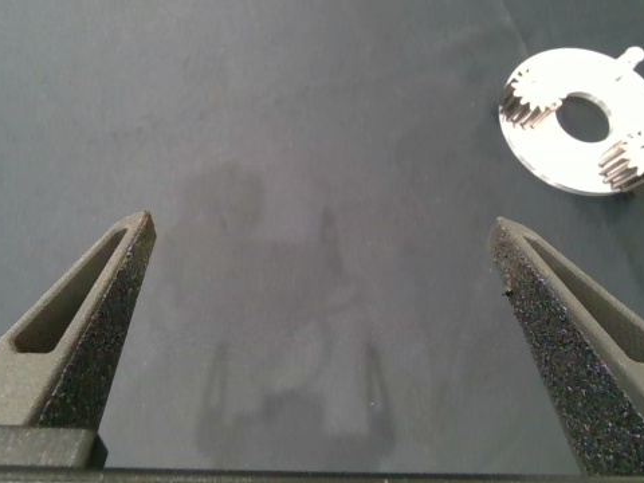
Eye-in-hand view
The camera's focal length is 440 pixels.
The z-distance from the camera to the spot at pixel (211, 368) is 292 millimeters.
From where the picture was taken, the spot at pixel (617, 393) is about 80 millimeters away.
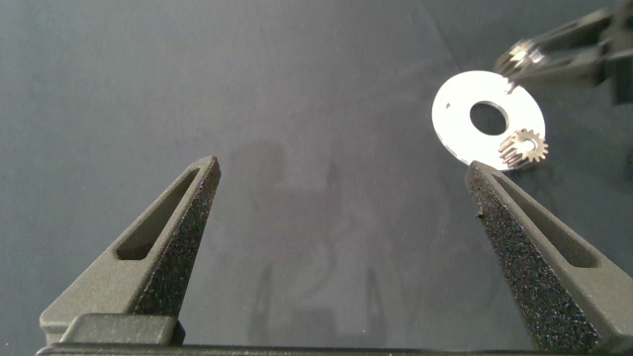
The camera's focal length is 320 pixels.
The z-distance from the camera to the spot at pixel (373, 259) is 328 millimeters.
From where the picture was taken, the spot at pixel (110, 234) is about 325 millimeters away.
